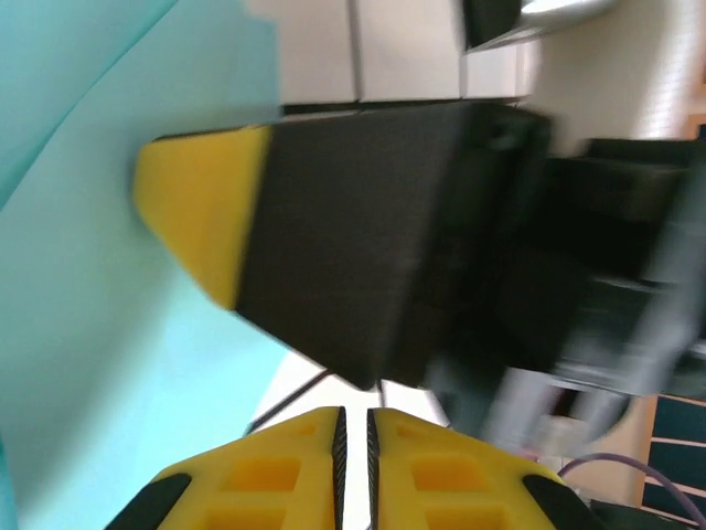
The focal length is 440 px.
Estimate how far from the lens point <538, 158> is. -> about 0.083 metres
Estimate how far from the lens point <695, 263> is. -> about 0.068 metres
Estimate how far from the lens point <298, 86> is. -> about 0.145 metres
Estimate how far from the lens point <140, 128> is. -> about 0.105 metres
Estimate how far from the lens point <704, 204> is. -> about 0.065 metres
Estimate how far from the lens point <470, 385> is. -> about 0.088 metres
